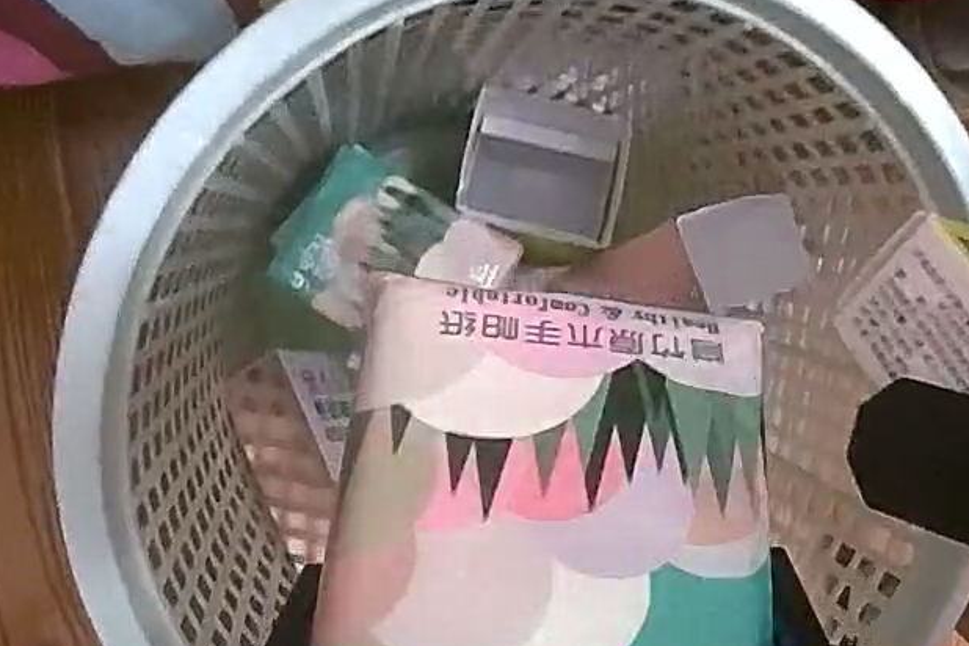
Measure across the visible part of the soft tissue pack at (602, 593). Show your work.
Real span ≈ 4.6 cm
Edge pixels: (324, 566), (775, 611)
Span in the image = √((775 - 324)² + (611 - 566)²) = 453 px
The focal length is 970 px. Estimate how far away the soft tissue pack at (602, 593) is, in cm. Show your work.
Depth = focal length × real span / span in the image = 970 × 4.6 / 453 = 9.8 cm
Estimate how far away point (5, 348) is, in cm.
37.8
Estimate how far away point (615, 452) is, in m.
0.101
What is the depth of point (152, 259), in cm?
18.5
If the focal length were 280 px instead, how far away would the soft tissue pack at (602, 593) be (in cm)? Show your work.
Depth = focal length × real span / span in the image = 280 × 4.6 / 453 = 2.8 cm
